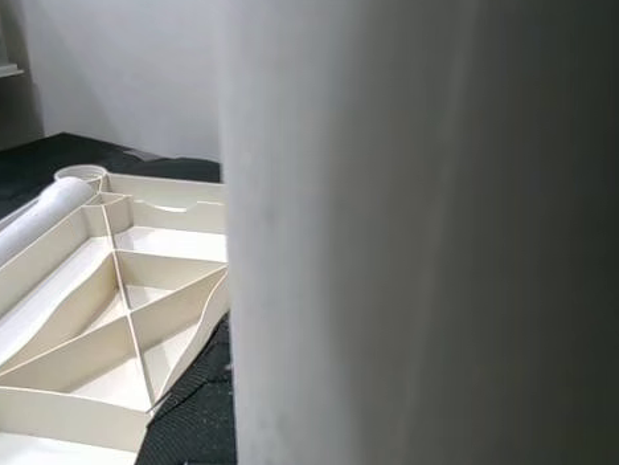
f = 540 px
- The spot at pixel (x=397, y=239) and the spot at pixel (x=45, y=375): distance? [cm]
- about 30.4 cm
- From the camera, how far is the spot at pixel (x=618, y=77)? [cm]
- about 4.4 cm
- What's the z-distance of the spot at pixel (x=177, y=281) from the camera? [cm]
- about 40.9 cm
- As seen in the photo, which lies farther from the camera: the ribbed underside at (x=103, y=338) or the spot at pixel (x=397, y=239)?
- the ribbed underside at (x=103, y=338)
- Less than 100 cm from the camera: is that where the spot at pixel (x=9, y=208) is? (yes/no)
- yes
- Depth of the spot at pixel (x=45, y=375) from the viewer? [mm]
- about 297 mm
